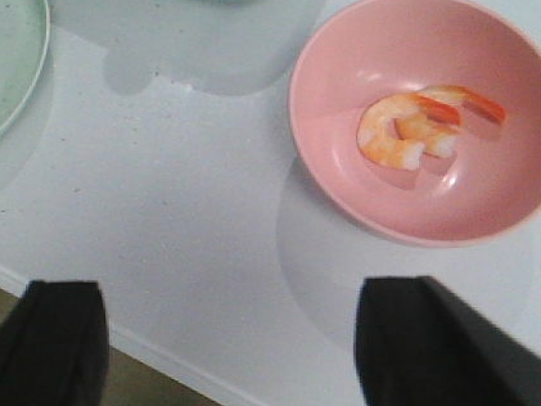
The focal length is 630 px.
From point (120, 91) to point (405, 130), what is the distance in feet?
0.531

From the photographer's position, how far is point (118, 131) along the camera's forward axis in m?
0.350

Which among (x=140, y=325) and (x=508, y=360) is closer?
(x=508, y=360)

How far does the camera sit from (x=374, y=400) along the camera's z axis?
10.7 cm

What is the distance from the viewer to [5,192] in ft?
1.092

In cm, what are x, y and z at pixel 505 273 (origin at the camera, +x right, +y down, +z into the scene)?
(12.2, 3.6, 34.8)

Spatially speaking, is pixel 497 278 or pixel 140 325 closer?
pixel 140 325

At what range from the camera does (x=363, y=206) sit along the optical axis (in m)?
0.336

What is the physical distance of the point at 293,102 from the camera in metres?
0.300

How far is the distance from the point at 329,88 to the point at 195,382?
0.165 metres

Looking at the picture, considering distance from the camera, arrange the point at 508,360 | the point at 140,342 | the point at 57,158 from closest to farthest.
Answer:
the point at 508,360
the point at 140,342
the point at 57,158

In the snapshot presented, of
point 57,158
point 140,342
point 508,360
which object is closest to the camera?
point 508,360

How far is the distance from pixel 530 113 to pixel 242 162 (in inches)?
5.91

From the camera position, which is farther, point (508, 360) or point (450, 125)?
point (450, 125)

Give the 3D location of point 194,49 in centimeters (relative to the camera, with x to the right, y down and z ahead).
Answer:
(-4.5, -9.2, 37.1)

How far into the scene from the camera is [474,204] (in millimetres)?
336

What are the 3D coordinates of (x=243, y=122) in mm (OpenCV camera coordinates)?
(-15, -46, 360)

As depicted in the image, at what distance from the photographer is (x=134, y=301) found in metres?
0.324

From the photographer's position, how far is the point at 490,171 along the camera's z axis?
1.122 ft

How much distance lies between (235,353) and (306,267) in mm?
57

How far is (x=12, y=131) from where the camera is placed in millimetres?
343

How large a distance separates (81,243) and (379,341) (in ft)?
0.839

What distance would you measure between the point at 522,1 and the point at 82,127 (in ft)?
0.918
